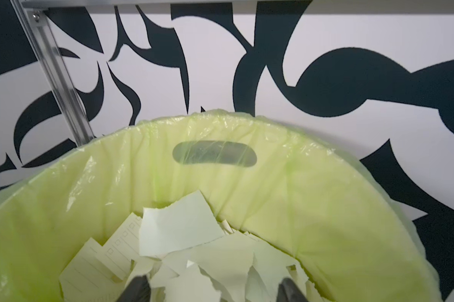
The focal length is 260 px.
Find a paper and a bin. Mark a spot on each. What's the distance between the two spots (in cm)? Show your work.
Paper: at (178, 227), depth ≈ 26.7 cm
Bin: at (288, 188), depth ≈ 24.1 cm
Gap across the image ≈ 11.5 cm
Depth gap = 26.7 − 24.1 = 2.6 cm
Straight-line distance = √(gap across the image² + depth gap²) = √(11.5² + 2.6²) = 11.8 cm
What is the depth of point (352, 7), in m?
0.238
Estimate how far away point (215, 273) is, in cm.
23.2
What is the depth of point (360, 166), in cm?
18.6
